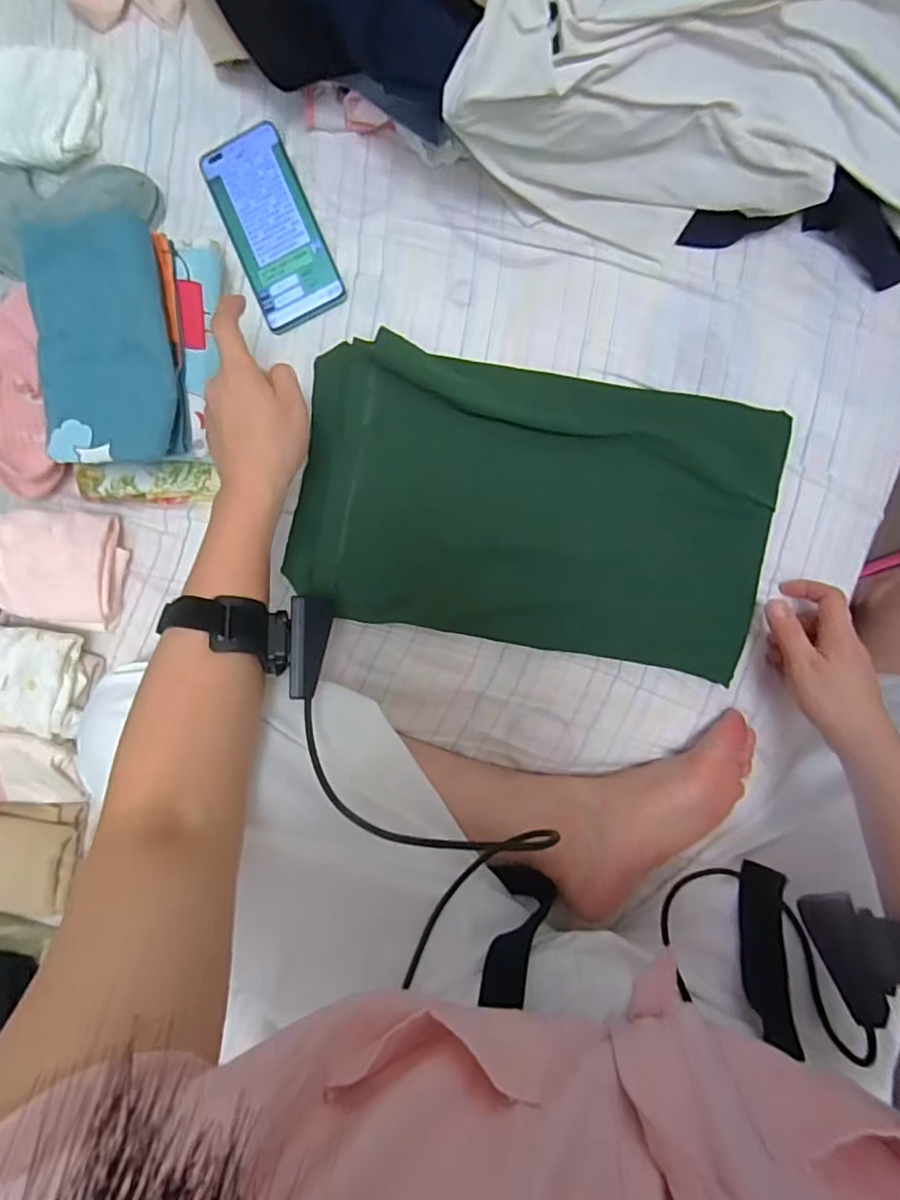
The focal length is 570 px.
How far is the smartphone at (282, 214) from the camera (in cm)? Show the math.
Edges: (233, 138), (311, 320)
Physical size across the view ≈ 16.7 cm
Size in pixels = √((311 - 233)² + (320 - 138)²) = 198 px
Depth = focal length × physical size / size in pixels = 570 × 16.7 / 198 = 48.1 cm
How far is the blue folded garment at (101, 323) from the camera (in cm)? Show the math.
Edges: (86, 215), (120, 463)
Physical size across the view ≈ 18.4 cm
Size in pixels = √((120 - 86)² + (463 - 215)²) = 250 px
Depth = focal length × physical size / size in pixels = 570 × 18.4 / 250 = 42.0 cm
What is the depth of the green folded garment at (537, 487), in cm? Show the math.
Edges: (304, 464), (762, 561)
Physical size across the view ≈ 38.8 cm
Size in pixels = √((762 - 304)² + (561 - 464)²) = 468 px
Depth = focal length × physical size / size in pixels = 570 × 38.8 / 468 = 47.3 cm
